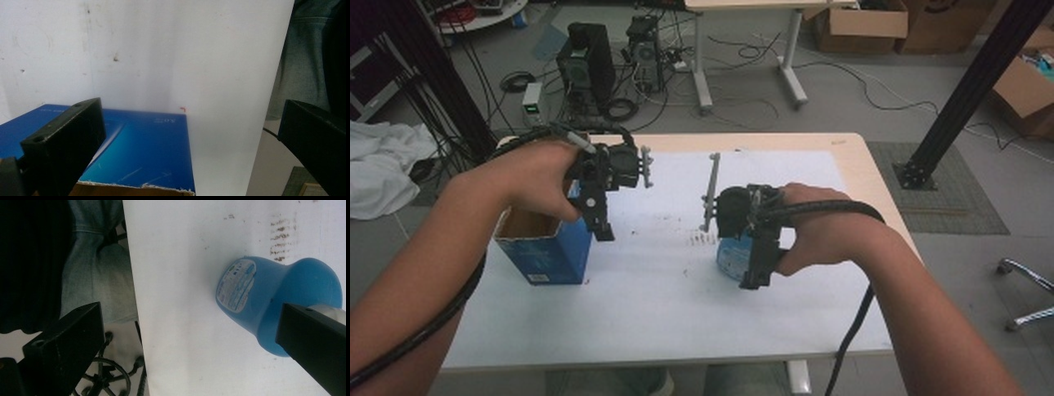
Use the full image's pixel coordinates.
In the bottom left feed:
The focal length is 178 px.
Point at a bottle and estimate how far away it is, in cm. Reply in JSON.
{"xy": [261, 294], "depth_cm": 16.0}
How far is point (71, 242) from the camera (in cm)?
35.7
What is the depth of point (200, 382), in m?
0.330
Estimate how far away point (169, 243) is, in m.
0.278
